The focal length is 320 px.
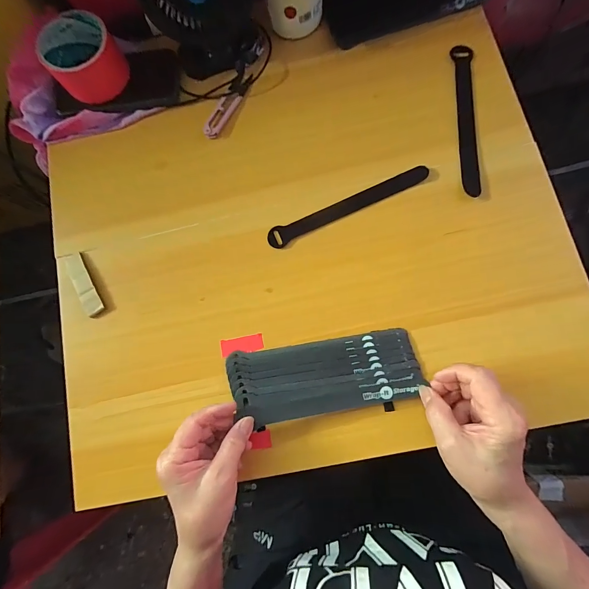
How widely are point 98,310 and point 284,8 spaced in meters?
0.423

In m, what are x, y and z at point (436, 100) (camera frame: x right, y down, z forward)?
(0.170, -0.231, 0.380)

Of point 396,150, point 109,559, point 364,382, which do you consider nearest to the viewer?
point 364,382

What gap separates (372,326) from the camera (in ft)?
1.158

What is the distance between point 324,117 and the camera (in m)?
0.401

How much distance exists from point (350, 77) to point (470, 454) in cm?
43.6

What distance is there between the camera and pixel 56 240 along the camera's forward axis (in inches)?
15.91

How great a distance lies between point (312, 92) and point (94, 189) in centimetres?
30.1

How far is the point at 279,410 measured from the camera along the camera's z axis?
0.336 metres

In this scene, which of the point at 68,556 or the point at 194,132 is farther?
the point at 68,556

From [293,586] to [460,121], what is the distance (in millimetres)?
496

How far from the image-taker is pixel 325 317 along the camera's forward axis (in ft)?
1.175

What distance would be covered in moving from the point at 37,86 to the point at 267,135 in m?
0.309

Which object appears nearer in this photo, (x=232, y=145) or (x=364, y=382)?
(x=364, y=382)

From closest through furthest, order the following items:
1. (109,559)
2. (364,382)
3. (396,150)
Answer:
(364,382), (396,150), (109,559)

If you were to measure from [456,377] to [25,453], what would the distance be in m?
0.858

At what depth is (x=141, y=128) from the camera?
1.336 feet

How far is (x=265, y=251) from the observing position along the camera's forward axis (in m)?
0.376

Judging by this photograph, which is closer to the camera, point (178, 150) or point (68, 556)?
point (178, 150)

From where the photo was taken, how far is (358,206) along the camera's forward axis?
1.233 feet

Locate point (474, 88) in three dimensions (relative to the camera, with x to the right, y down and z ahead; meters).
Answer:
(0.214, -0.244, 0.378)

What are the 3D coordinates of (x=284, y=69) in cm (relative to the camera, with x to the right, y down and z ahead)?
(-1.2, -28.8, 40.6)

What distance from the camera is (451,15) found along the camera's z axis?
1.314ft
